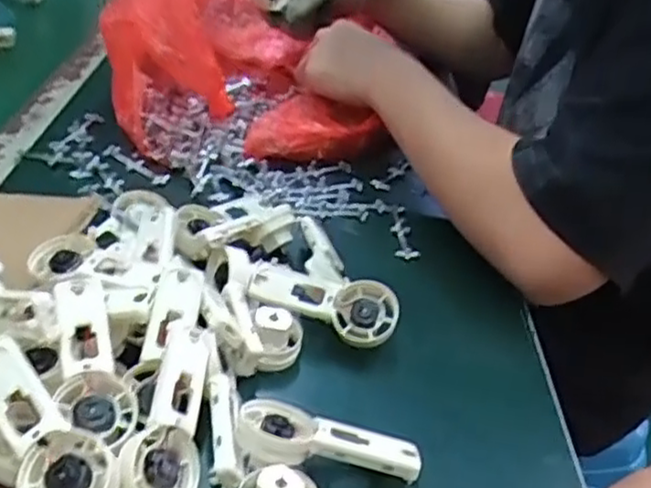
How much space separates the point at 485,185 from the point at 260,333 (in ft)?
0.66

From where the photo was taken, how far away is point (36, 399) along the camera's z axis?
12.40 inches

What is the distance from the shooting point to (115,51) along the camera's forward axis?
25.05 inches

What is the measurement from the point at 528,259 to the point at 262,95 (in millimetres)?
342

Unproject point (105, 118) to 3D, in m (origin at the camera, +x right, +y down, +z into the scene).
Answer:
(-0.198, -0.113, 0.655)

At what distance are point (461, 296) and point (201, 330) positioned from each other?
0.644 ft

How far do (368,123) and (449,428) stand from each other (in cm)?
31.8

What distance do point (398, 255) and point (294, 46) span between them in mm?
350

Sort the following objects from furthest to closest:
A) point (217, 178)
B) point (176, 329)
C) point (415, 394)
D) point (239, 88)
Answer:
1. point (239, 88)
2. point (217, 178)
3. point (415, 394)
4. point (176, 329)

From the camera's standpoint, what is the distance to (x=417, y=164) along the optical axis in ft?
1.90

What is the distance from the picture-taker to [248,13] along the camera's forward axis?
82.2 cm

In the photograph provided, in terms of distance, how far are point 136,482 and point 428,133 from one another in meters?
0.34

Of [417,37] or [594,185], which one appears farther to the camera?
[417,37]

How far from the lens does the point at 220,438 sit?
347 millimetres

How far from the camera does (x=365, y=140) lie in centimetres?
64.1

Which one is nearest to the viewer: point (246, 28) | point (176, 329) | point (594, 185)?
point (176, 329)

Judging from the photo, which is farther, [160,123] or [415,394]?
[160,123]

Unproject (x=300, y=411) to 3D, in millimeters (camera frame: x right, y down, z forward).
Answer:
(-13, 89, 375)

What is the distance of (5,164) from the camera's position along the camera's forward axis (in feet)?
1.92

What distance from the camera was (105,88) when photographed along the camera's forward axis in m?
0.67

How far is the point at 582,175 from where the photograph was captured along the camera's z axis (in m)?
0.46

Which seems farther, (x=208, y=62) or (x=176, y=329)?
(x=208, y=62)

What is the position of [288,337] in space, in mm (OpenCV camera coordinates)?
(-23, 58, 441)
